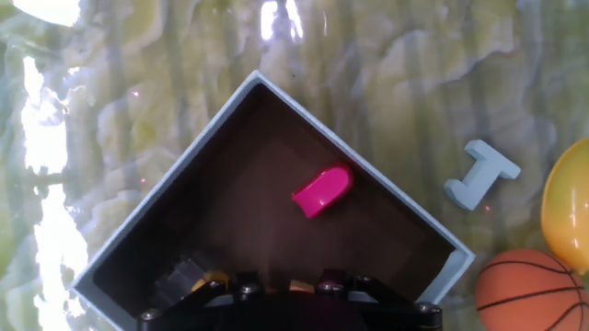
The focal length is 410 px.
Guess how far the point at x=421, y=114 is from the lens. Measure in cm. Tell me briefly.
Along the camera's viewing axis, the point at x=421, y=114 is 28.0 cm out.
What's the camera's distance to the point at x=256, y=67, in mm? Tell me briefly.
The estimated depth of the point at x=256, y=67 from the camera is 281 mm.
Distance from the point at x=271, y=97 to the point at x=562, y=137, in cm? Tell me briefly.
The estimated distance from the point at x=271, y=97 to the point at x=562, y=137 is 19.7 cm.
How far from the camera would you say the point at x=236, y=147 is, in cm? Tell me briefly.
The distance from the camera to the point at x=236, y=147 is 27.8 cm.
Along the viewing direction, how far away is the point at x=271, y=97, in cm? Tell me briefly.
The point at x=271, y=97 appears at a camera distance of 27.8 cm.
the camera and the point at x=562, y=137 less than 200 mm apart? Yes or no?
No
